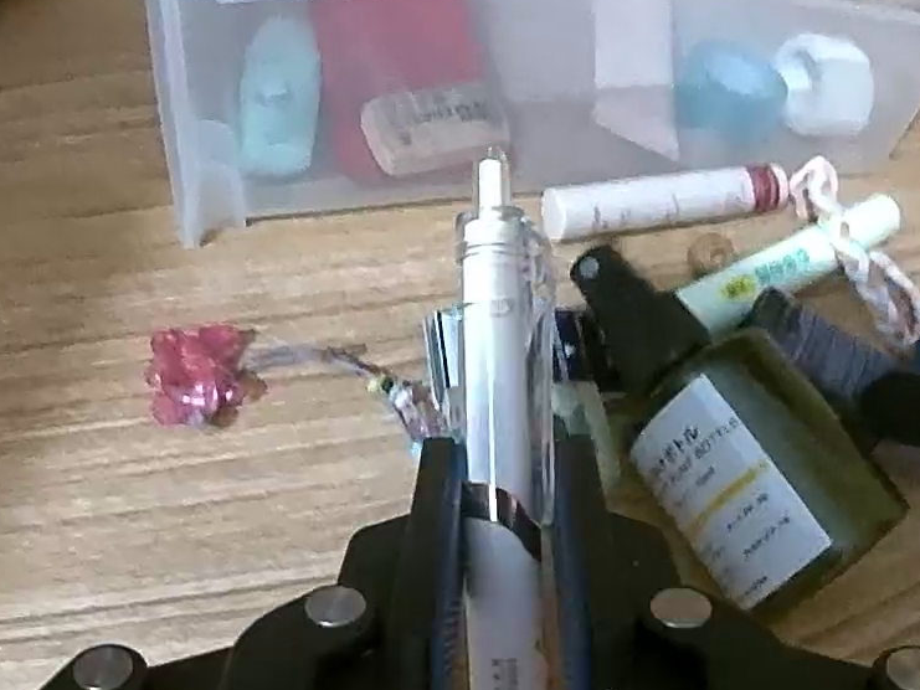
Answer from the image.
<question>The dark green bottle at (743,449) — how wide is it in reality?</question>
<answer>Around 37 millimeters, I'd say.</answer>
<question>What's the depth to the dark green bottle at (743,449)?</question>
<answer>Close to 134 millimeters.</answer>
